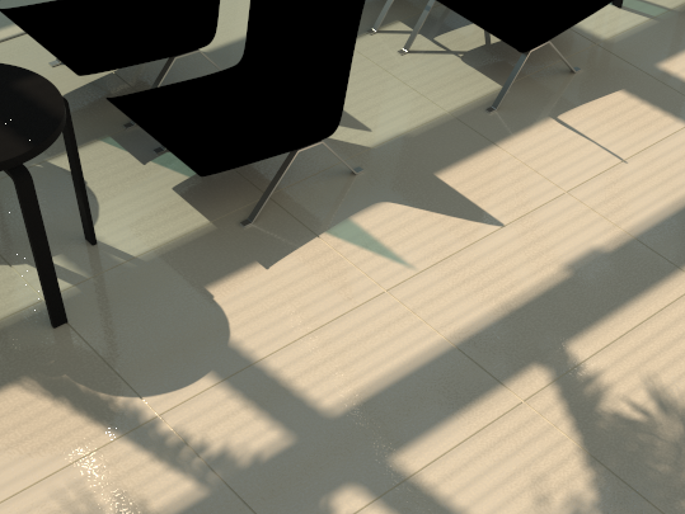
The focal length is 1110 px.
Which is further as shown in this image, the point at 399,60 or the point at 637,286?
the point at 399,60

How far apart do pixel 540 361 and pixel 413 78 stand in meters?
2.12

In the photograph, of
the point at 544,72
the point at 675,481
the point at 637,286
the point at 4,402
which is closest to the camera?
the point at 675,481

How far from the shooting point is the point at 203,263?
4875 millimetres

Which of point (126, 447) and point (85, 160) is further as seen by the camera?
point (85, 160)

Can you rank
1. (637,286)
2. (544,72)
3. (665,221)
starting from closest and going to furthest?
(637,286) → (665,221) → (544,72)

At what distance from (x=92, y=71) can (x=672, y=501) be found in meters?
3.22

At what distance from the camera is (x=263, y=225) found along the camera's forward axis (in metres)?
5.08

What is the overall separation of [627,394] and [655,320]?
1.55ft

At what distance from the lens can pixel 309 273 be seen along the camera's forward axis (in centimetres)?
484

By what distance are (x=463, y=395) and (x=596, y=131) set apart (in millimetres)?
2010

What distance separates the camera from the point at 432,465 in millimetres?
4024

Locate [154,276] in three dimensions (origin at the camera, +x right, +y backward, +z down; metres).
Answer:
(-0.79, -4.81, 0.09)

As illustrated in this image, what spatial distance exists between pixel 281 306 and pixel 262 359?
1.04 ft

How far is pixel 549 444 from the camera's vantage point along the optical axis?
4.10 meters

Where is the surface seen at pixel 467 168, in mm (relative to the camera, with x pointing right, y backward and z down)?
(600, -5443, -420)

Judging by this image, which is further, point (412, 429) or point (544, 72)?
point (544, 72)

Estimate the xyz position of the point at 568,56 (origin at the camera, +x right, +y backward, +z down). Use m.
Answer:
(1.24, -6.25, -1.08)

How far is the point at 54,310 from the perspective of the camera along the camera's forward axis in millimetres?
4503

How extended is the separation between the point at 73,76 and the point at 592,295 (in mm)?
2883

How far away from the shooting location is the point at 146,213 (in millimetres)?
5124

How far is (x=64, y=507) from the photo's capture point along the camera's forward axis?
3.86m

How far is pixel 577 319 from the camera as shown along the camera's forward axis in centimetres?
464
